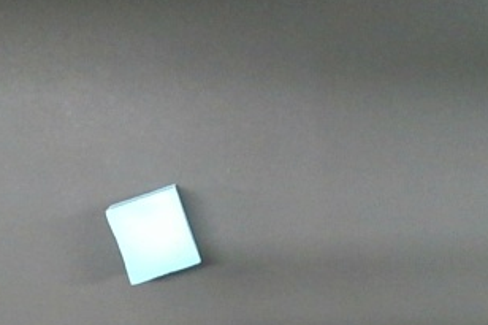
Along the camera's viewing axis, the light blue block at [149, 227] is 18.7 inches out.
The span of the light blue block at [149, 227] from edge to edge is 2.2 inches.
